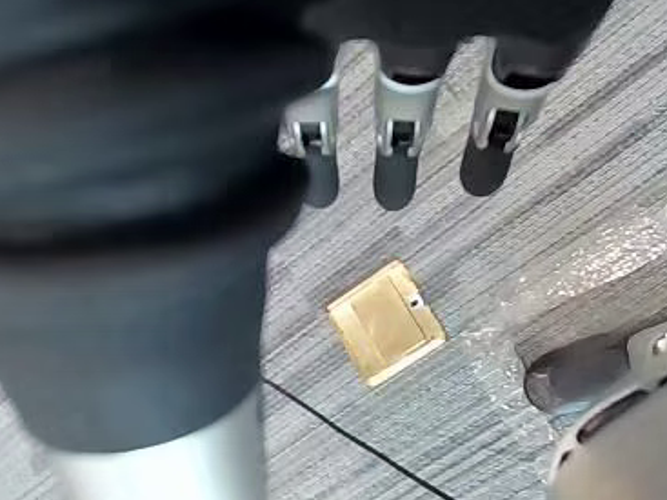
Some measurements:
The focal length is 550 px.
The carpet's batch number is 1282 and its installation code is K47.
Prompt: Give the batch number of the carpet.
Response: 1282

Prompt: camera to the brass floor plate at (388, 322) distance pls
I need it in mm. Return JSON.
Response: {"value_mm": 642}

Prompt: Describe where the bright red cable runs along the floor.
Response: The cable on the floor is black, not red, and it runs along the bottom of the view.

Prompt: How far is the spot at pixel (527, 430) from where the picture was taken in mm? Return JSON.
Response: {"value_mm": 569}

Prompt: Identify whichever of the spot at pixel (575, 295) and the spot at pixel (17, 464) lies farther from the camera. Return JSON.
Response: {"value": "spot at pixel (17, 464)"}

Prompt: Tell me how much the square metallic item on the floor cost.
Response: Can't tell from the photo.

Prompt: What's the range from the camera to the spot at pixel (297, 322) in mm? Return JSON.
Response: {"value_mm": 695}

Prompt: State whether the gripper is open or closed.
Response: It is open.

